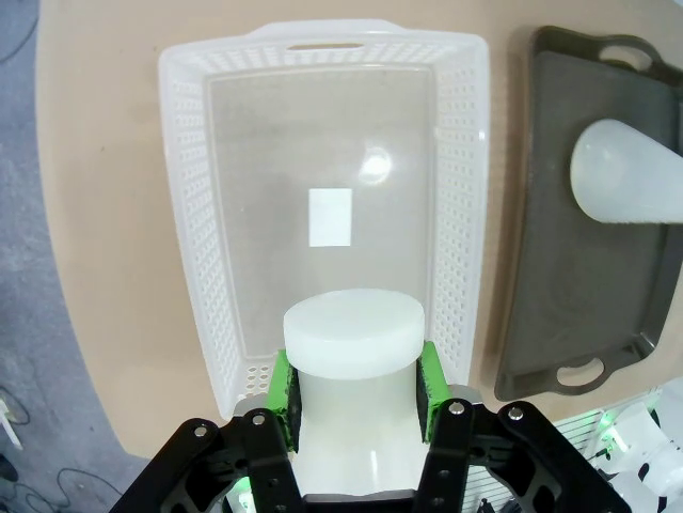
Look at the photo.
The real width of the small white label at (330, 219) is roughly 4 cm.
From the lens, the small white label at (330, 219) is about 32 cm away.
